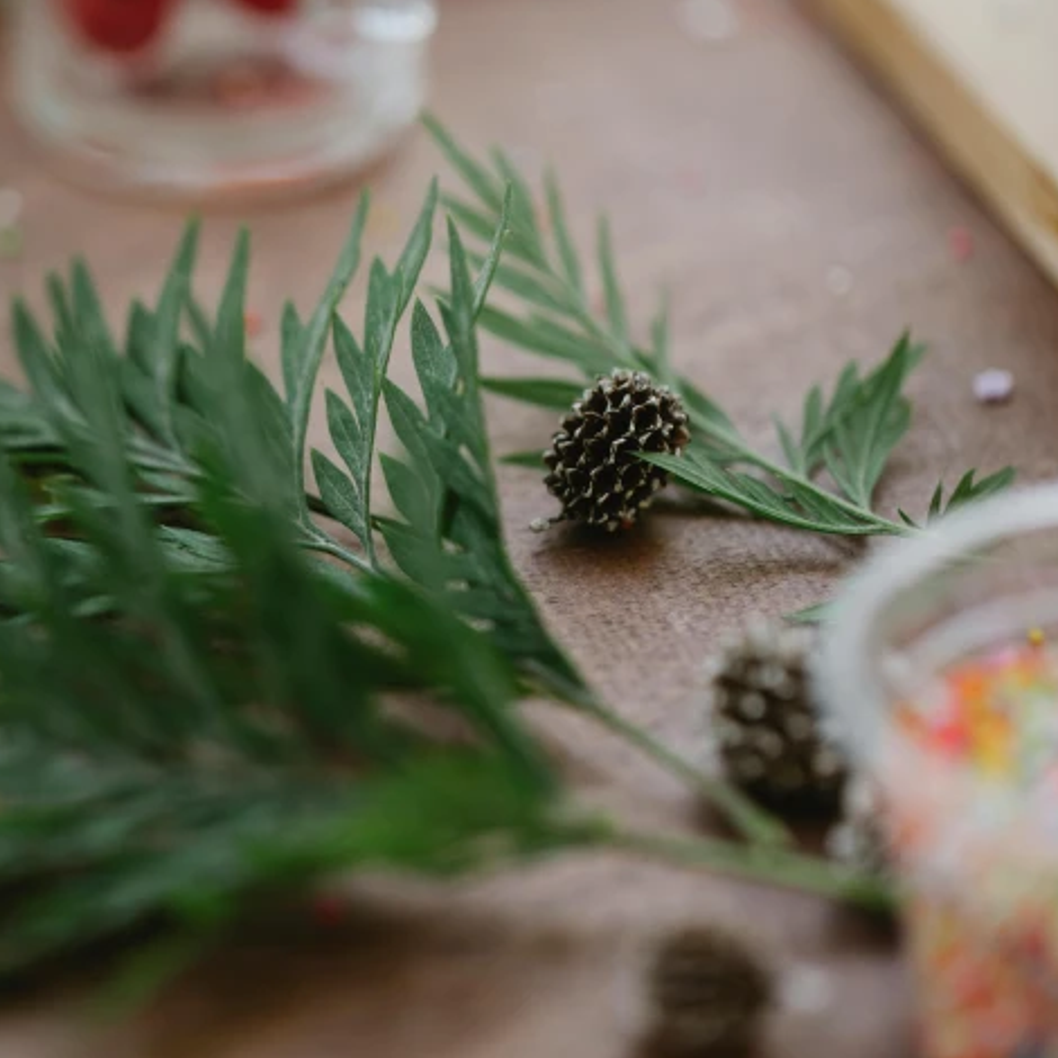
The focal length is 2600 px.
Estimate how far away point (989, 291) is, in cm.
35.4
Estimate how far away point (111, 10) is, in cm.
39.1
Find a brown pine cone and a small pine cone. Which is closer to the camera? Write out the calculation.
Brown pine cone: at (613, 449), depth ≈ 29.7 cm
Small pine cone: at (775, 723), depth ≈ 25.7 cm
Compare the depths: 25.7 < 29.7
Closer: small pine cone
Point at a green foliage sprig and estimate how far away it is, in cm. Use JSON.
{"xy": [716, 453], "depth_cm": 31.1}
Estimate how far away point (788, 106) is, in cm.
40.8
